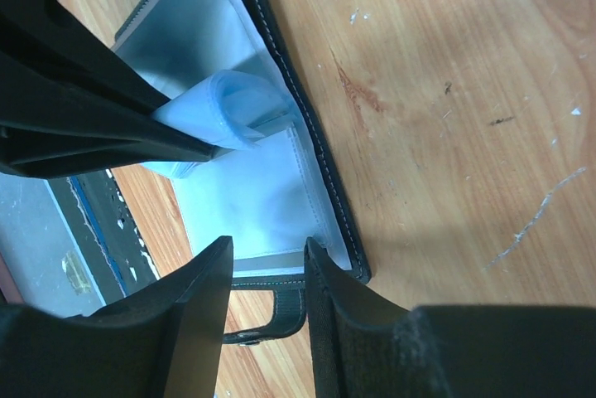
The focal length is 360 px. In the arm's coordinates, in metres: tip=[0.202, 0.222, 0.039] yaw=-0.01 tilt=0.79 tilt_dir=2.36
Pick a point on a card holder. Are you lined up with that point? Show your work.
Card holder: at (261, 195)
Where the gripper would land if it went straight down: (285, 232)
Gap right in the image ~ -0.013 m
Gap up in the image ~ 0.015 m
Image right, in the arm's axes = (cos(yaw), sin(yaw)) = (cos(-0.01), sin(-0.01)) = (1.000, -0.010)
Image up, in the arm's axes = (-sin(yaw), cos(yaw)) = (0.010, 1.000)
Move = gap right * image right + gap up * image up = -0.013 * (1.000, -0.010) + 0.015 * (0.010, 1.000) = (-0.013, 0.015) m
Goal = tip + move = (0.202, 0.222) + (-0.013, 0.015) = (0.189, 0.237) m
Length of the move = sqrt((-0.013)**2 + 0.015**2) = 0.01985 m
Lined up (within 0.02 m)? 0.01985 < 0.02, so yes
